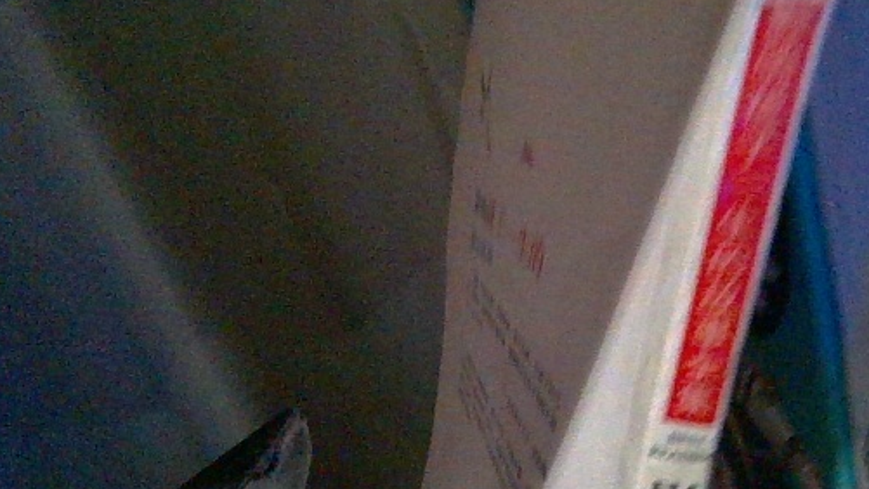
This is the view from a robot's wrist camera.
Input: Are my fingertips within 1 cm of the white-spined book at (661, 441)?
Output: nope
